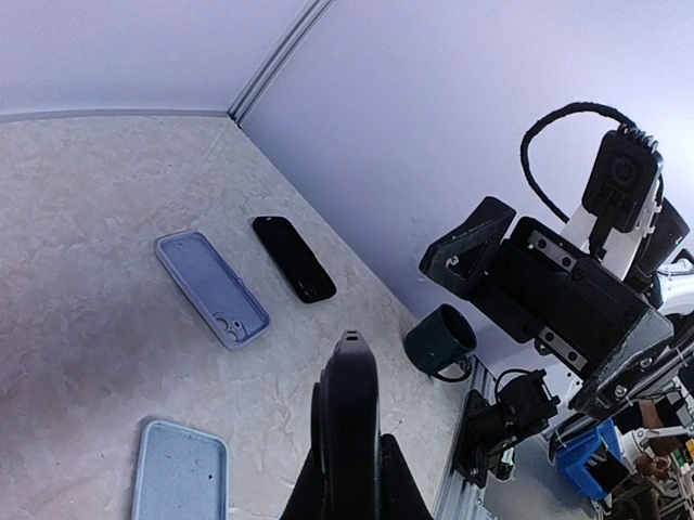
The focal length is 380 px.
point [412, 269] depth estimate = 75.3 cm
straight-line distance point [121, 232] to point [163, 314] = 11.0 cm
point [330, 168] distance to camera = 76.5 cm
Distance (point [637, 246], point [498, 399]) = 41.9 cm
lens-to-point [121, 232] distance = 37.0 cm
